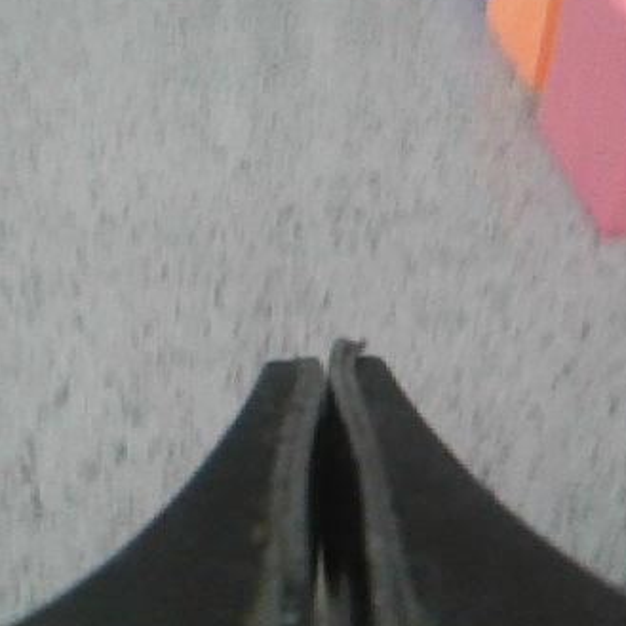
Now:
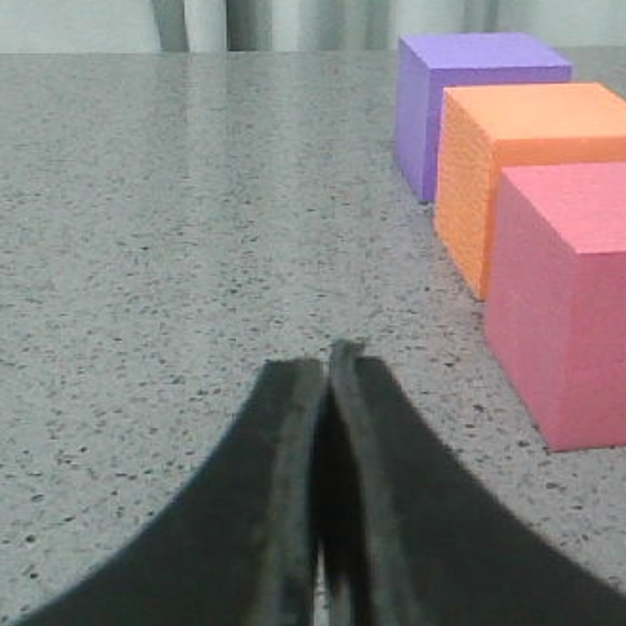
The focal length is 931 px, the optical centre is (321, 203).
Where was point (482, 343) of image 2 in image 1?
[534, 128]
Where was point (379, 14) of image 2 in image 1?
out of view
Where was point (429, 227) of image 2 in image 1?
[482, 12]
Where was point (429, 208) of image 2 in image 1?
out of view
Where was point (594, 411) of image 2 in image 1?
out of view
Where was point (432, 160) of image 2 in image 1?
out of view
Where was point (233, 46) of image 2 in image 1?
out of view
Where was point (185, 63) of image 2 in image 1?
out of view
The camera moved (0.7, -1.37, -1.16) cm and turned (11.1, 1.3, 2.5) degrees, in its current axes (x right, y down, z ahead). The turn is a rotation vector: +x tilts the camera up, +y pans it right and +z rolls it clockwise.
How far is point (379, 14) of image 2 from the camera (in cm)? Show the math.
Same point in image 1: out of view, so can't triangulate
Estimated depth ~ 66.2 cm
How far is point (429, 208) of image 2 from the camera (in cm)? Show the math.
Same point in image 1: out of view, so can't triangulate
Estimated depth ~ 39.4 cm
